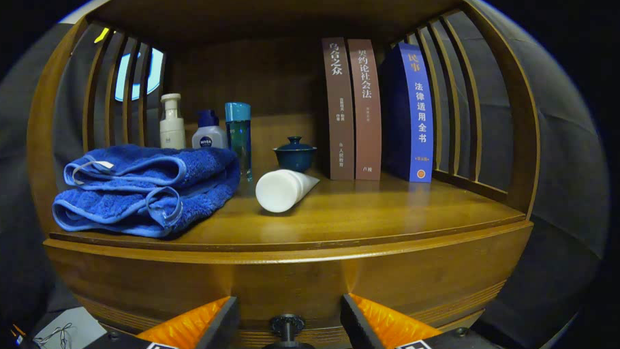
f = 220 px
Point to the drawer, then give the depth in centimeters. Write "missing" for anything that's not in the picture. [285, 289], 11.6 cm
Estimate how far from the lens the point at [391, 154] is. 39.0 cm
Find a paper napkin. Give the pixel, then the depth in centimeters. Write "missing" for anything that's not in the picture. missing
